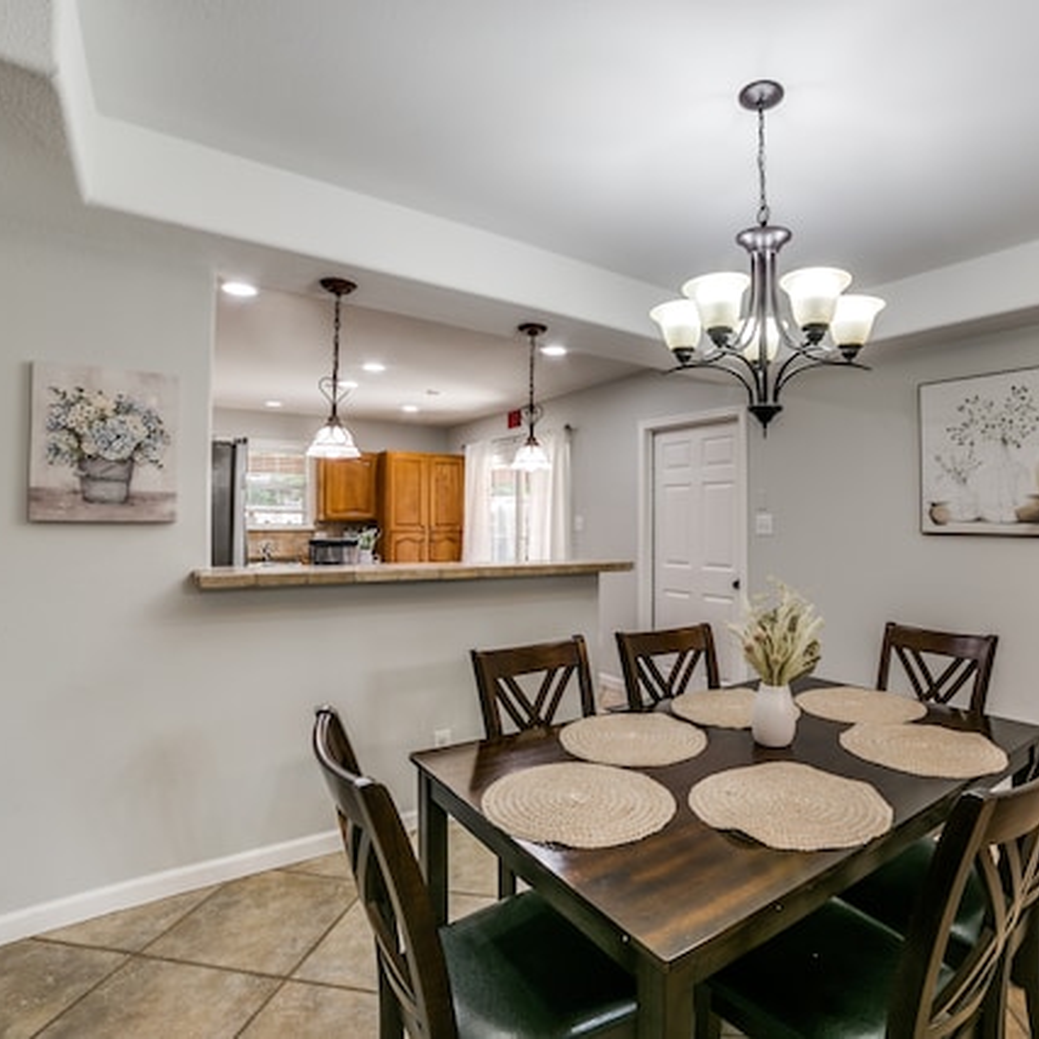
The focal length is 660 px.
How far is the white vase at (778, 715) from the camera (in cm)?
173.0
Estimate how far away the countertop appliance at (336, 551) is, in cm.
392.4
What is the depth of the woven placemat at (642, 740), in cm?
177.1
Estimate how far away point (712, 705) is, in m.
2.064
